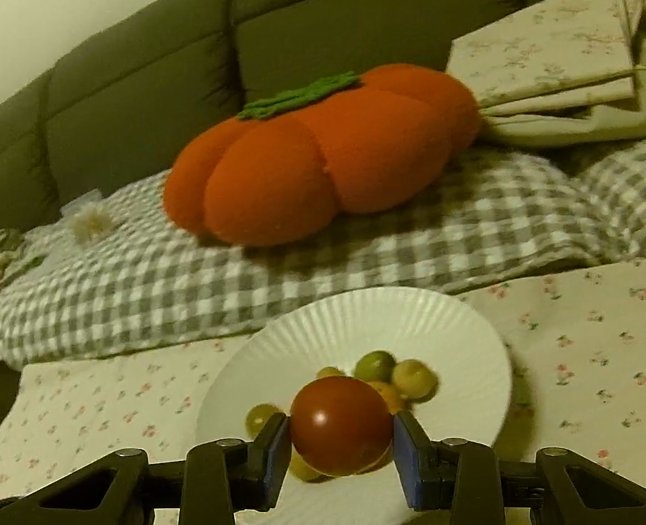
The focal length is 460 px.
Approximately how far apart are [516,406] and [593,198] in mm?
289

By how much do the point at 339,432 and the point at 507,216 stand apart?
320 millimetres

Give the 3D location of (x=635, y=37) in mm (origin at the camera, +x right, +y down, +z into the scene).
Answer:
(375, -291, 421)

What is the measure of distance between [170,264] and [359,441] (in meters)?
0.405

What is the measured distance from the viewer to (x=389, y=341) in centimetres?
33.4

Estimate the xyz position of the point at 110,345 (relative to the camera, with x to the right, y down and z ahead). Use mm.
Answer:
(-240, 88, 473)

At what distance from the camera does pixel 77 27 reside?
41.09 inches

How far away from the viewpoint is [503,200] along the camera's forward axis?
405mm

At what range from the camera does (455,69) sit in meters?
0.621

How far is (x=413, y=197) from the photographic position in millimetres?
442

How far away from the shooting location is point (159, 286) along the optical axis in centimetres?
47.0

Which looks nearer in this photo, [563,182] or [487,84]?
[563,182]

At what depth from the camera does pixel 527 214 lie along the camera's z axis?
381 mm

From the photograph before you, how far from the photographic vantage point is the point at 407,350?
12.61 inches

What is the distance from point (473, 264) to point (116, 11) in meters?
1.162

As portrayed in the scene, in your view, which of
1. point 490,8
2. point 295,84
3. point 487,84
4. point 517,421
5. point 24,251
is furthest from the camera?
point 24,251

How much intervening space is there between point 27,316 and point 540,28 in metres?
0.795

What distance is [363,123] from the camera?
391 mm

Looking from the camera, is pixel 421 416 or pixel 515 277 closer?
pixel 421 416

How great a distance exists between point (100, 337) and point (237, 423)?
0.265 metres

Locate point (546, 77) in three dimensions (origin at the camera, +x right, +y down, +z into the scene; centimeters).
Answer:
(25.3, -22.1, 45.8)

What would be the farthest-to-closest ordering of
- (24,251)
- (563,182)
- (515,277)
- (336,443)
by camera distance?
(24,251) > (563,182) > (515,277) > (336,443)

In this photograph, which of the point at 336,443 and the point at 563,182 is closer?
the point at 336,443
